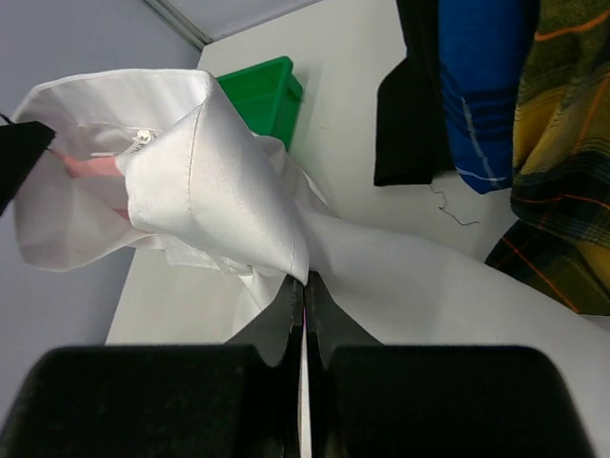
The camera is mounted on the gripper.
Tell me the distance between the camera and the spot at pixel (198, 14).

roughly 824 millimetres

Tell me the distance between the camera and the spot at pixel (466, 219).

roughly 409 millimetres

Tell me the distance between the camera and the spot at pixel (184, 336).

roughly 599 millimetres

Tell me the distance between the camera and the spot at pixel (152, 54).

roughly 810 millimetres

